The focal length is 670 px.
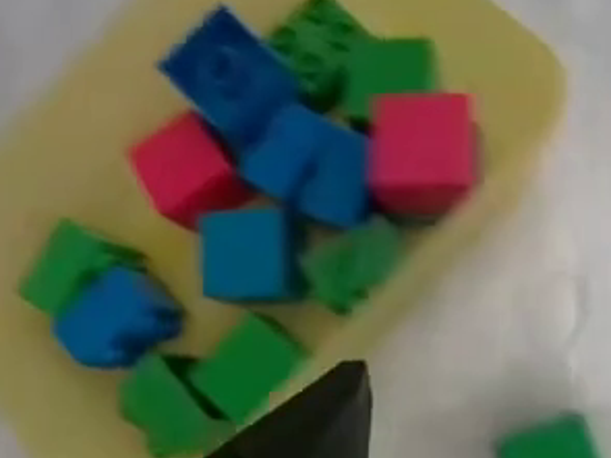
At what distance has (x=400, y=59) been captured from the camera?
234mm

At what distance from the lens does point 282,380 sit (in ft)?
0.73

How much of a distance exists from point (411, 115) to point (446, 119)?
11mm

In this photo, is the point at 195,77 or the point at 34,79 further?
the point at 34,79

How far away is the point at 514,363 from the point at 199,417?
10.9cm

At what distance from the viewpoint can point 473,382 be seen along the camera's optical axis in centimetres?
23.2

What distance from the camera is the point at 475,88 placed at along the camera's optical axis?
25.1cm

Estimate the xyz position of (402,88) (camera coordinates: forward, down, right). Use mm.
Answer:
(231, -47, 34)

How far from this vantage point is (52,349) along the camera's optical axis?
0.941 feet

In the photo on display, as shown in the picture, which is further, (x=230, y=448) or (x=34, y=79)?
(x=34, y=79)

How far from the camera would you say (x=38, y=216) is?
0.30m

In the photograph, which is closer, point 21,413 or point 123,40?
point 21,413

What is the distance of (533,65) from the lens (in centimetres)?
24.2

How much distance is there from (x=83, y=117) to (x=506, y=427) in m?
0.21

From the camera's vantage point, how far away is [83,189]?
30.0cm

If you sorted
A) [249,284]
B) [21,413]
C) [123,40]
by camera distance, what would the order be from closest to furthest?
1. [249,284]
2. [21,413]
3. [123,40]

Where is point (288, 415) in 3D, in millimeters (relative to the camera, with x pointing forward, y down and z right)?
(84, 23, -2)

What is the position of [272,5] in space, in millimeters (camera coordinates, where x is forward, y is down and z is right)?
(292, -91, -12)

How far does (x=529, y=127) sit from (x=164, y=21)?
6.33 inches

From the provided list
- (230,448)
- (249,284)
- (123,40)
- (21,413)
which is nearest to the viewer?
(230,448)

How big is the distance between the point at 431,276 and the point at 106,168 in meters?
0.14

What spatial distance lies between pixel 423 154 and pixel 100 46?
0.17m

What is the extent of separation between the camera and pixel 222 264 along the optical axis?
9.36 inches
